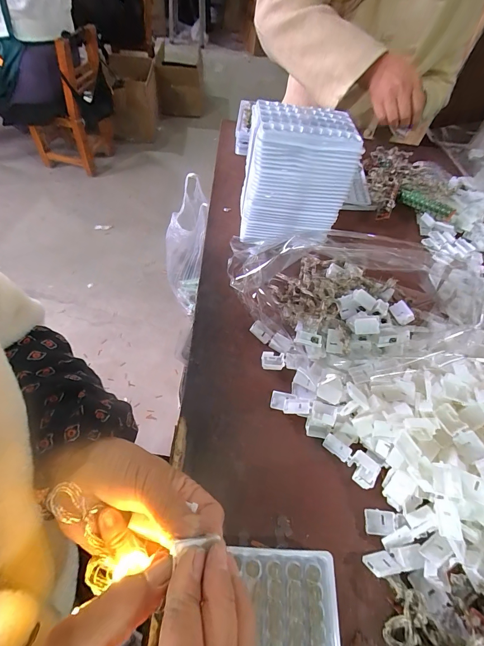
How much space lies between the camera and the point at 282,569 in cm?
25.3

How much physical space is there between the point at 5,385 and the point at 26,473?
0.059m

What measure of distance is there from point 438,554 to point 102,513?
281mm

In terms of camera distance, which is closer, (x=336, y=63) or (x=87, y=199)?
(x=336, y=63)

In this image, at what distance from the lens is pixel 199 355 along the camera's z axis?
0.371 meters

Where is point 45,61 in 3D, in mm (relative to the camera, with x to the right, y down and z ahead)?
(-795, -1057, 1276)

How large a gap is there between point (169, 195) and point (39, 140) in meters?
0.662

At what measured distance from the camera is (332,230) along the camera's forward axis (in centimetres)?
46.2

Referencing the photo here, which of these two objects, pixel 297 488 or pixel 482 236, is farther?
pixel 482 236

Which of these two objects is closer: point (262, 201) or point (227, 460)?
point (227, 460)

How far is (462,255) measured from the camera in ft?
1.755

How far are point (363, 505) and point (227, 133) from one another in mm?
675

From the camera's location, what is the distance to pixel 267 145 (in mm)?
362

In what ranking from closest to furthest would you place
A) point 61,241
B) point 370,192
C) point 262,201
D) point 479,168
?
point 262,201 < point 370,192 < point 479,168 < point 61,241

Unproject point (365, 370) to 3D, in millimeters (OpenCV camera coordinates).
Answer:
(137, 52, 350)

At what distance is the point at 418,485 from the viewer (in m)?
0.284

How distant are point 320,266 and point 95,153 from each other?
168.8cm

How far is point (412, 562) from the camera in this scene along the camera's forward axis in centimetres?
27.6

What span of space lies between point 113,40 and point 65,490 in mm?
2573

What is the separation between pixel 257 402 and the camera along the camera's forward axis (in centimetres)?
35.0

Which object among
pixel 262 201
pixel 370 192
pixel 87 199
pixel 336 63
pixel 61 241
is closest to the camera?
pixel 262 201

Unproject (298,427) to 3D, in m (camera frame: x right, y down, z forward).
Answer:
(0.060, 0.112, 0.340)

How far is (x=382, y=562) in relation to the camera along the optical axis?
0.898 feet
